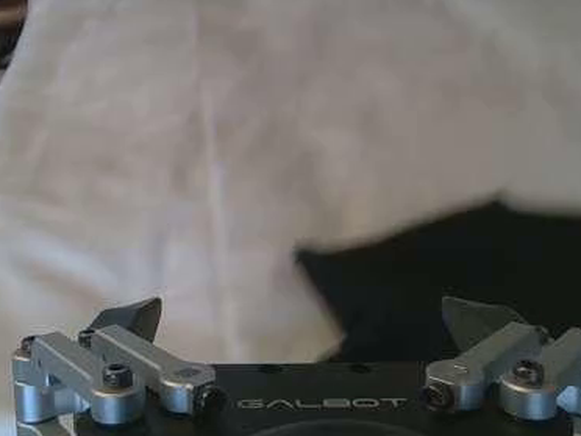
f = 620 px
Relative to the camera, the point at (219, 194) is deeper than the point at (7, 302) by 75 millimeters.
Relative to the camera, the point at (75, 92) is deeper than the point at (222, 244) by 303 millimeters.
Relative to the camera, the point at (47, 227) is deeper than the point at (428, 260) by 82 millimeters.
